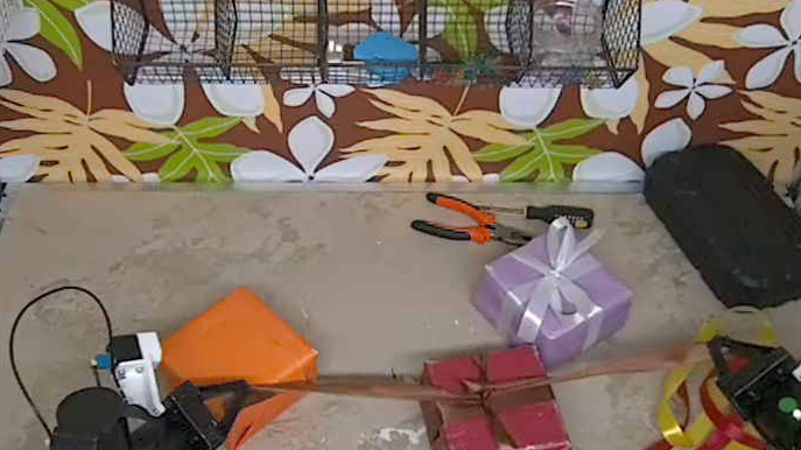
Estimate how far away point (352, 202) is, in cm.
122.4
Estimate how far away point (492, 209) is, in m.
1.197
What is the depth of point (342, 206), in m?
1.217
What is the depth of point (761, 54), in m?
1.099
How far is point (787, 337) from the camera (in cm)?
106.2
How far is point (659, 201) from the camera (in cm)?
118.7
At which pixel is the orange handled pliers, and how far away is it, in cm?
(489, 230), 116.0 cm
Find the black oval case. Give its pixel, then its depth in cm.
(757, 247), 108.9 cm
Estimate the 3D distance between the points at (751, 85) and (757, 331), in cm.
33.1
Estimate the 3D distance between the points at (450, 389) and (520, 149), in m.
0.448
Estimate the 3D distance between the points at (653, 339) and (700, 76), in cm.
35.8
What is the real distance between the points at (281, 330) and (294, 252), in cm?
19.7
